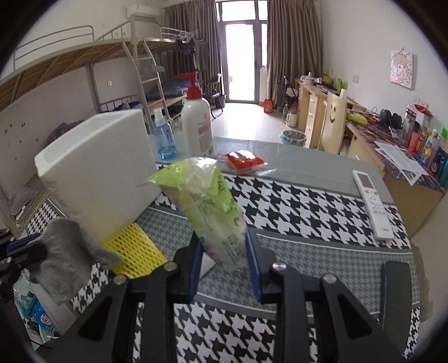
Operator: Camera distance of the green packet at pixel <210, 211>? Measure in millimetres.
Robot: Estimated at 97 millimetres.
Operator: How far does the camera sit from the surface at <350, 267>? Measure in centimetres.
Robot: 17.9 centimetres or so.
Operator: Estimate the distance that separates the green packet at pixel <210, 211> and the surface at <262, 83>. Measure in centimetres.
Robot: Approximately 393.5 centimetres.
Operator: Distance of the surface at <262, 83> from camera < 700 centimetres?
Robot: yes
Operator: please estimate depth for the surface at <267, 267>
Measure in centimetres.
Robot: It's 8.0 centimetres away.
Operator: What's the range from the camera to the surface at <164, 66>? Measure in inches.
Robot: Close to 119.6 inches.
